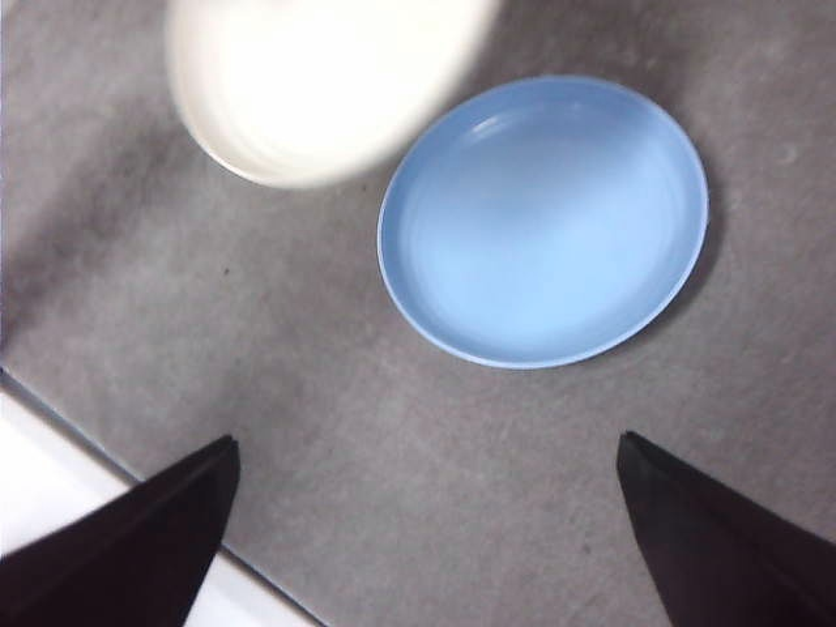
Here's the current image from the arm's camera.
Question: The blue plate at x=544, y=216 sideways from the fingers: how far?
Answer: Right 75 millimetres

Question: remaining fingertip advance to the blue plate at x=544, y=216?
Answer: 275 millimetres

